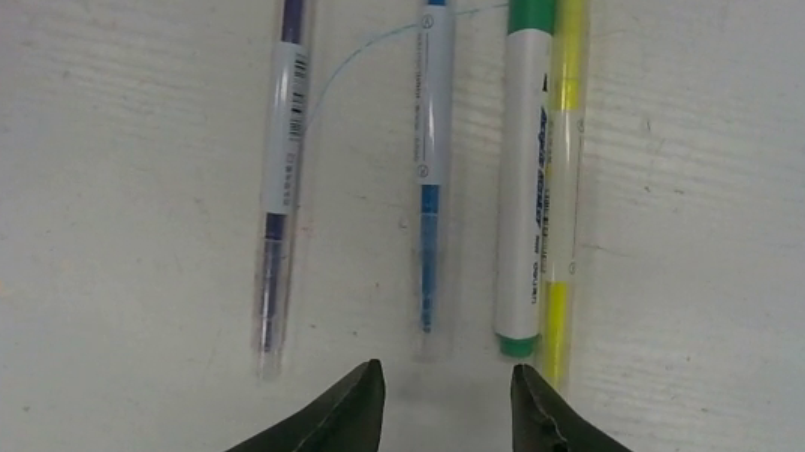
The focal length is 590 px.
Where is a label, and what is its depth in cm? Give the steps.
Location: (292, 63)
Edge pixels: (278, 214), (293, 43)
Size in the image = sqrt((293 - 278)**2 + (214 - 43)**2) = 172 px
True size ~ 4.9 cm
Distance = focal length * true size / size in the image = 590 * 4.9 / 172 = 16.8 cm
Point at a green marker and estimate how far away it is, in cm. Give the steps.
Location: (524, 153)
Edge pixels: (502, 149), (548, 151)
Size in the image = sqrt((548 - 502)**2 + (151 - 149)**2) = 46 px
True size ~ 1.3 cm
Distance = focal length * true size / size in the image = 590 * 1.3 / 46 = 16.7 cm
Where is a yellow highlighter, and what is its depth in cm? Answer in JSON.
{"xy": [568, 80], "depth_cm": 16.3}
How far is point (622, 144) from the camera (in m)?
0.171
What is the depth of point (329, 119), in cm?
17.5
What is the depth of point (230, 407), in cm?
19.8
